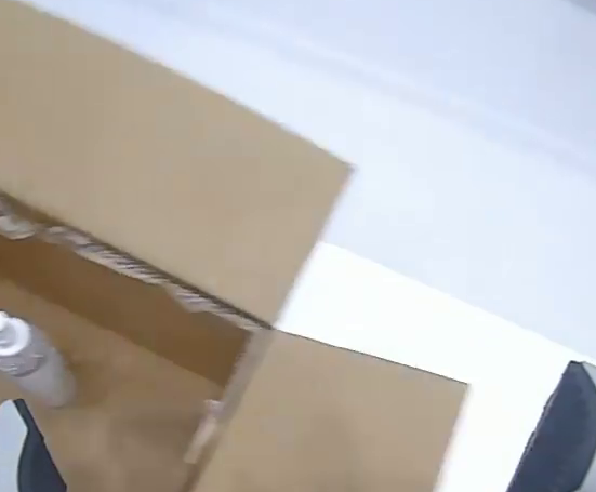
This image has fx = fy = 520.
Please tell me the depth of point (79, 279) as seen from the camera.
0.364 m
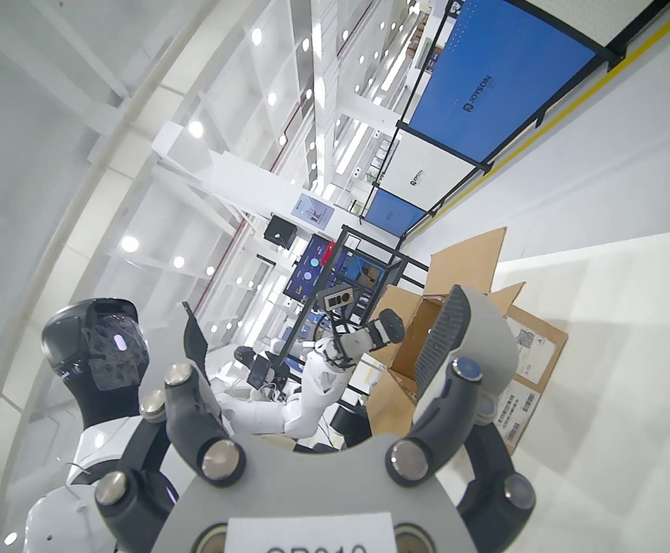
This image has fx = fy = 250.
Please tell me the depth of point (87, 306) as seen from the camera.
0.500 m
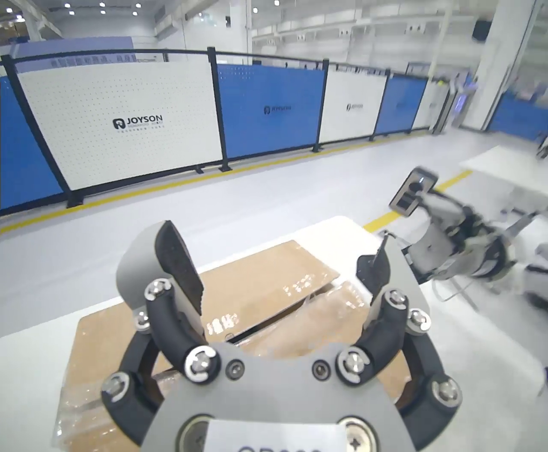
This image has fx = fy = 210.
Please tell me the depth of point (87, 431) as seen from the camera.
0.153 m
